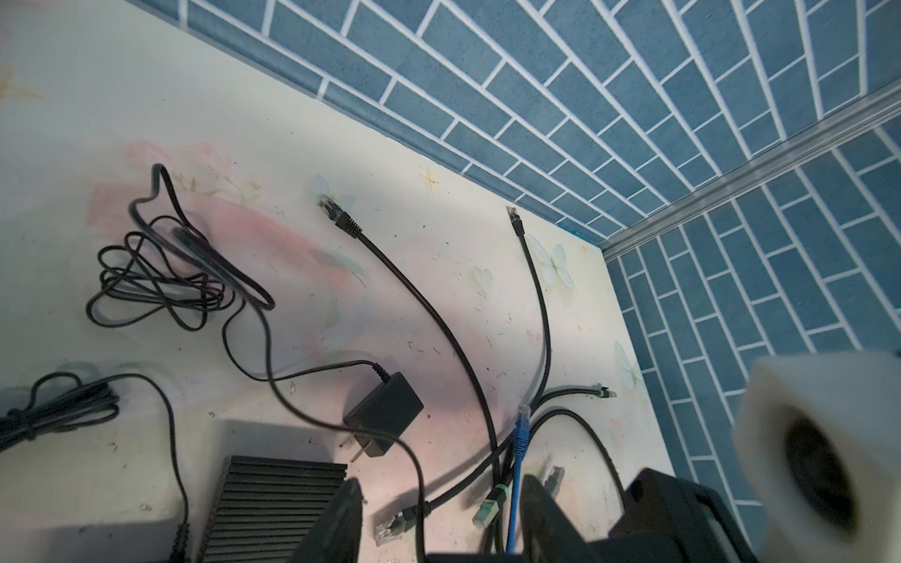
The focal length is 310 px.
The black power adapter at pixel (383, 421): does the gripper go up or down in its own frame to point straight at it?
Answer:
Down
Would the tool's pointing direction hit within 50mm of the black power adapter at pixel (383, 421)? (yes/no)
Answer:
No
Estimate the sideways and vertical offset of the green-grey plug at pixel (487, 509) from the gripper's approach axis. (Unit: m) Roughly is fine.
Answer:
Right by 0.04m / down by 0.17m
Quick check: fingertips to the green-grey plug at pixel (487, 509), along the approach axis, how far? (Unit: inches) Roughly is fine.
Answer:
4in
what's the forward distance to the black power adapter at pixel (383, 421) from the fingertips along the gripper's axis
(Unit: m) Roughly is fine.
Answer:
0.11m
